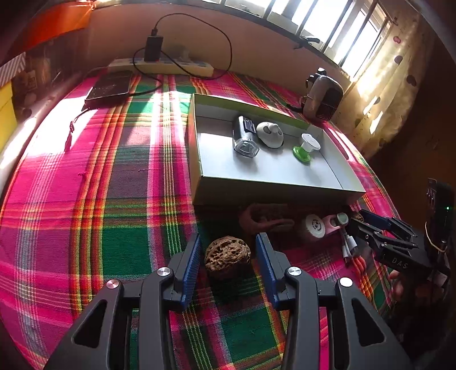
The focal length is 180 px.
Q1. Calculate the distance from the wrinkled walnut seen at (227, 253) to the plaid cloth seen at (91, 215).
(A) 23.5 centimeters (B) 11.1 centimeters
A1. B

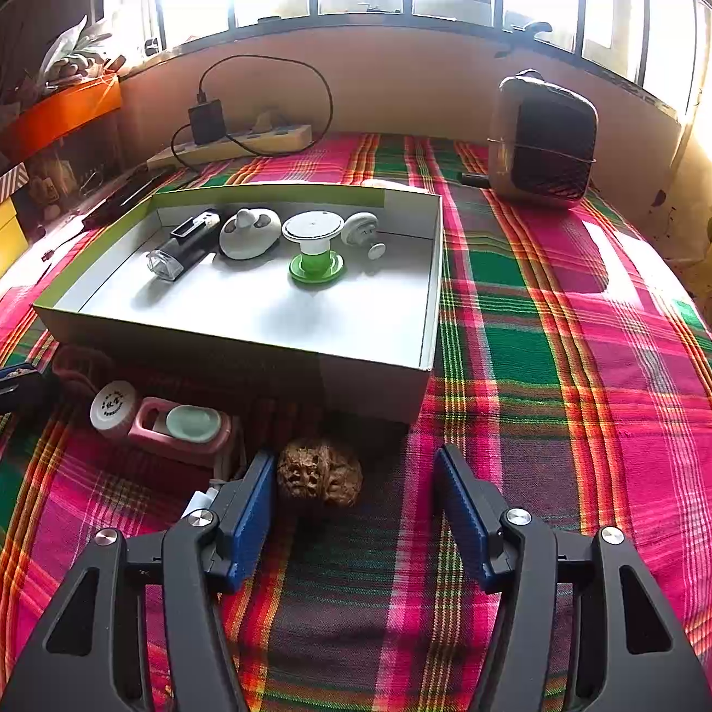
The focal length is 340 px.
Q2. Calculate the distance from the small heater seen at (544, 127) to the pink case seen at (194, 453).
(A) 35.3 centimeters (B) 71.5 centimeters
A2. A

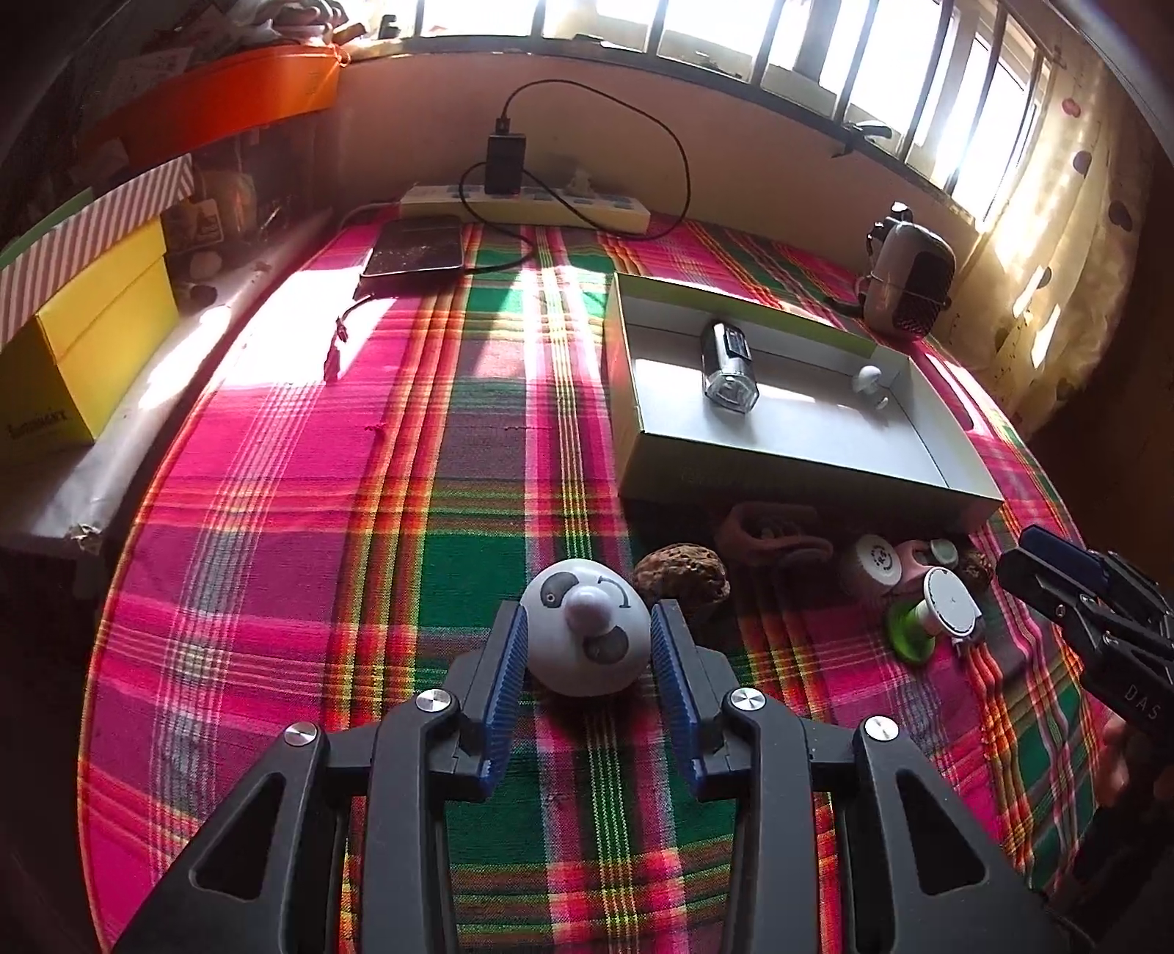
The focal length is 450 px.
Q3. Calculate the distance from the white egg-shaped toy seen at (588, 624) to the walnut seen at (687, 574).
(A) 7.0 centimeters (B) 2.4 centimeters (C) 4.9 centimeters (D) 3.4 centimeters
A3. D

